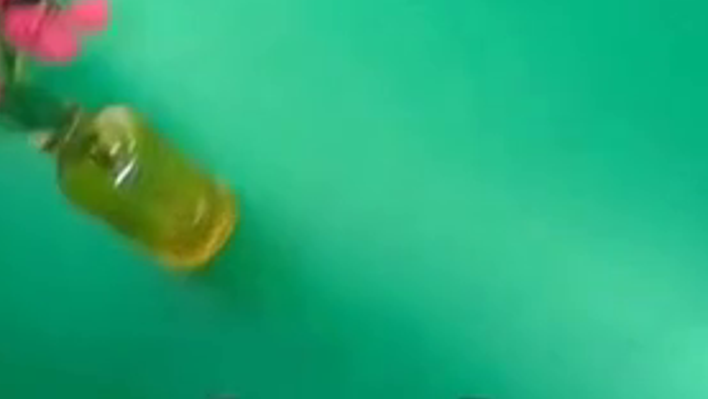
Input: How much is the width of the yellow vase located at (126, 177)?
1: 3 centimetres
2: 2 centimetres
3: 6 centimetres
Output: 3
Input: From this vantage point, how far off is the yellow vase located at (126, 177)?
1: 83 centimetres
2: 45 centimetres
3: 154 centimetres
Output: 2
